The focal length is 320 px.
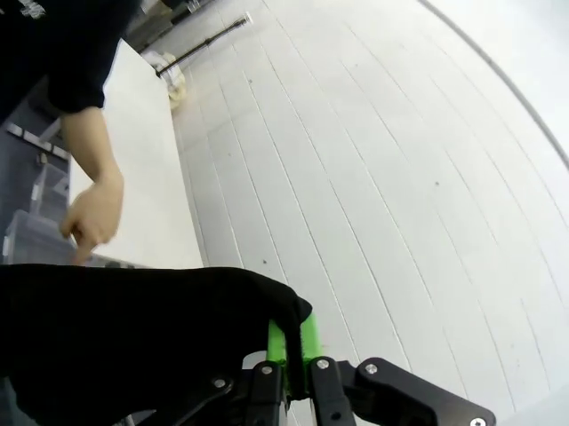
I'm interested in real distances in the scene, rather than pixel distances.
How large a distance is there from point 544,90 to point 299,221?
158.7 centimetres

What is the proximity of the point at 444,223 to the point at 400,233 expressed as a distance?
218 millimetres

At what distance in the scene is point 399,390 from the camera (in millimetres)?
80

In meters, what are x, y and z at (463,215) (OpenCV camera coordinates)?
(0.832, 0.002, 1.327)

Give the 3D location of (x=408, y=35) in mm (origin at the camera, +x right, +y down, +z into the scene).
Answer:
(755, -1080, 1629)

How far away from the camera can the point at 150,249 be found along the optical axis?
0.923 meters

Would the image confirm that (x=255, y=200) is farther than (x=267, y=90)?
No

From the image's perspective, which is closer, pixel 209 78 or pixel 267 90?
pixel 267 90

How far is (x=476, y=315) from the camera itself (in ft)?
3.937

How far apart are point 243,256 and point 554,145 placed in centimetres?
175.9

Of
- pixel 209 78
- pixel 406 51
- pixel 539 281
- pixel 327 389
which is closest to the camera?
pixel 327 389

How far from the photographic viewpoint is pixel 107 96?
93.2cm

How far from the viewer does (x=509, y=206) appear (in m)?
1.249

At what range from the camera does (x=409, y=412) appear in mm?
76

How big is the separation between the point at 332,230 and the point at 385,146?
0.499 metres

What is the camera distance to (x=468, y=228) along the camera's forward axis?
1305 millimetres

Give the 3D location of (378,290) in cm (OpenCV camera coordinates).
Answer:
(42.9, 34.3, 138.7)

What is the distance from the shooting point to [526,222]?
47.31 inches

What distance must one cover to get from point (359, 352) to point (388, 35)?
5.845 ft

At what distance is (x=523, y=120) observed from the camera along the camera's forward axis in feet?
4.221

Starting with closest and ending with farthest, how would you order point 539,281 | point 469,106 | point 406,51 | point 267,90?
1. point 539,281
2. point 469,106
3. point 406,51
4. point 267,90

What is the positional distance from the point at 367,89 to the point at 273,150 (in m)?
0.631

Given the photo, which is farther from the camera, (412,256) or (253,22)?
(253,22)
